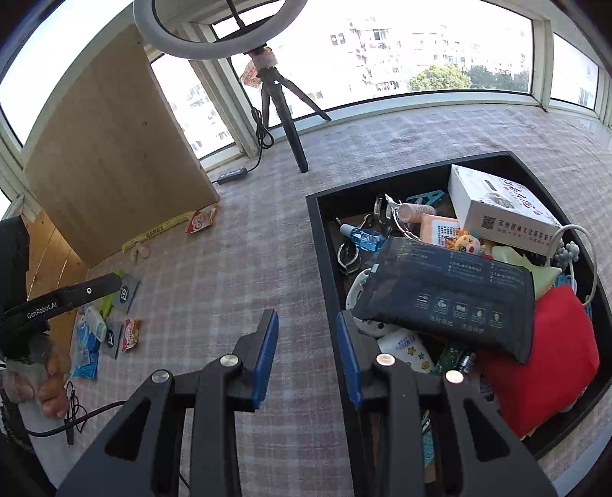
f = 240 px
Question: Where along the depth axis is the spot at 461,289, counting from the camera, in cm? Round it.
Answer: about 14 centimeters

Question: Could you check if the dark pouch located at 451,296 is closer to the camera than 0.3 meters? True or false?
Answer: true

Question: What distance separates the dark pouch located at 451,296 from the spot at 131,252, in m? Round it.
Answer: about 0.60 meters

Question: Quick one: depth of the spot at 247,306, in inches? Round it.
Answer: about 11 inches

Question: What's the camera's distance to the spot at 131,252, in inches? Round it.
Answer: about 18 inches

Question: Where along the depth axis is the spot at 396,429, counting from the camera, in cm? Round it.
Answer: about 5 centimeters

